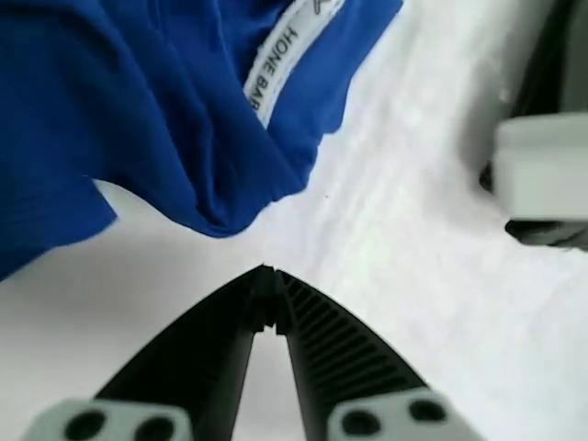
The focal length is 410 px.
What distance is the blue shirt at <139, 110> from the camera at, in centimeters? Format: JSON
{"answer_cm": 9.8}
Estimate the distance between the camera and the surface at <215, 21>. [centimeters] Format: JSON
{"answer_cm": 10.4}
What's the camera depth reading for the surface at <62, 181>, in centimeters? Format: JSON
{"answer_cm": 11.8}
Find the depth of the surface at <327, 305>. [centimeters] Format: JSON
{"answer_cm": 11.1}
